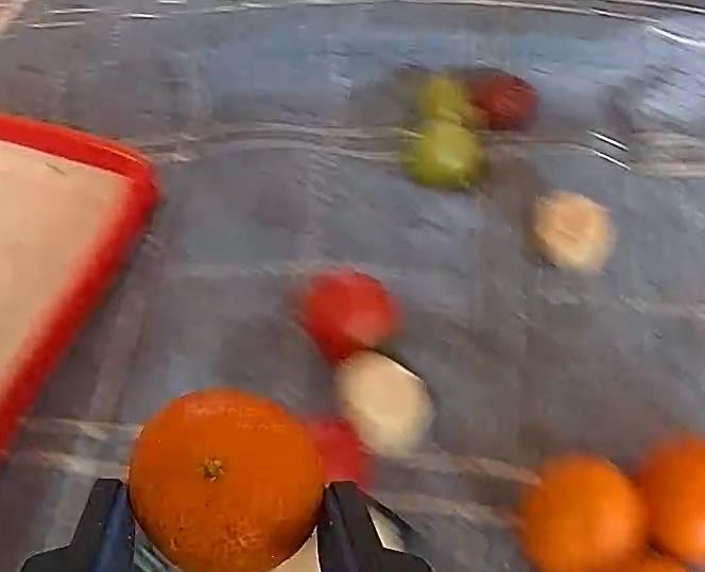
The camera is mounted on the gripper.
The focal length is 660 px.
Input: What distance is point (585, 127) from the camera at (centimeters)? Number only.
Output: 28
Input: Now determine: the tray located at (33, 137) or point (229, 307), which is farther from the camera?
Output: tray located at (33, 137)
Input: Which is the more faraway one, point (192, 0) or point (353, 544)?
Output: point (192, 0)
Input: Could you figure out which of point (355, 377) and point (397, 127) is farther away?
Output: point (397, 127)
